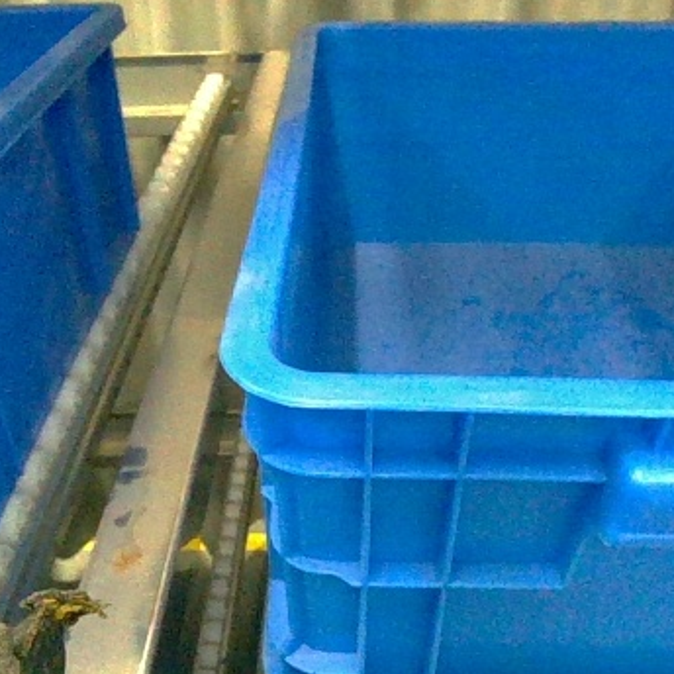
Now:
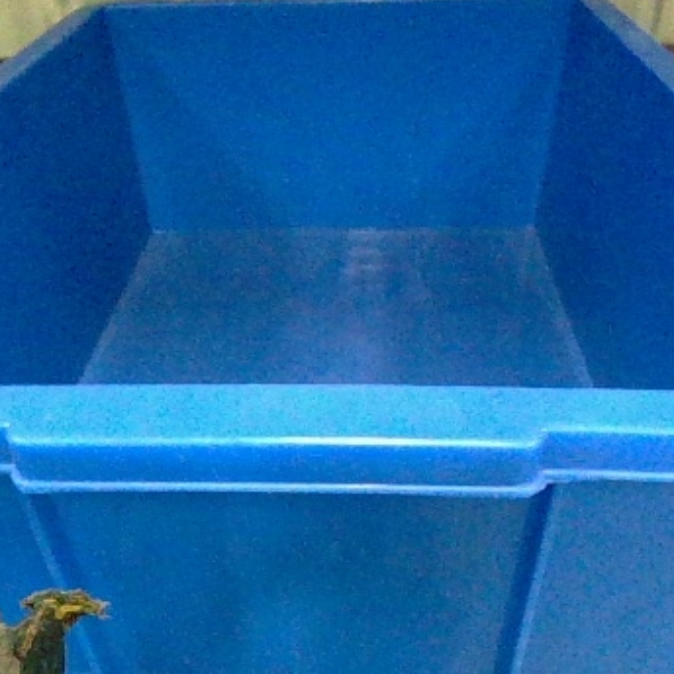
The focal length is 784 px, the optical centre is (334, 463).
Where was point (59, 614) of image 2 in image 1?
on the gripper
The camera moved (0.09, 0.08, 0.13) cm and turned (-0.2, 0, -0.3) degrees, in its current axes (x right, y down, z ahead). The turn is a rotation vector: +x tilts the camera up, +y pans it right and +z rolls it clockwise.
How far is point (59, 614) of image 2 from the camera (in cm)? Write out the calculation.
Same point in image 1: it moves with the camera, so can't triangulate
Estimated depth: about 10.1 cm
